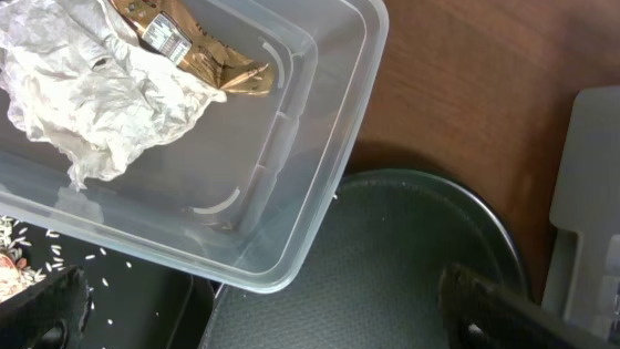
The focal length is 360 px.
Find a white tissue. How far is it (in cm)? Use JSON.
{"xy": [106, 101], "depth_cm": 22.6}
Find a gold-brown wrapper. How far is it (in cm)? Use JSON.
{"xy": [156, 14], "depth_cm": 24.2}
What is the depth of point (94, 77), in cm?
22.5
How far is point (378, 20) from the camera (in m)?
0.21
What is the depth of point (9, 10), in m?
0.20
